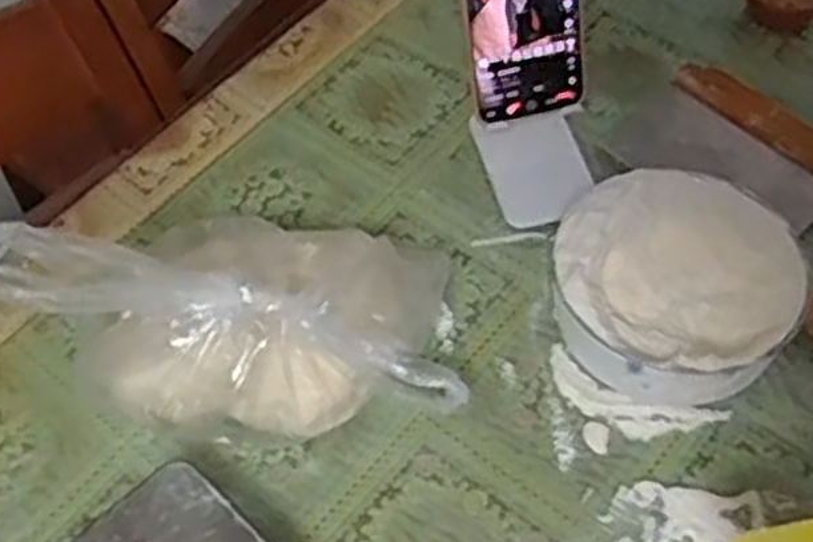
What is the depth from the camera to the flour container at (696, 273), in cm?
60.5
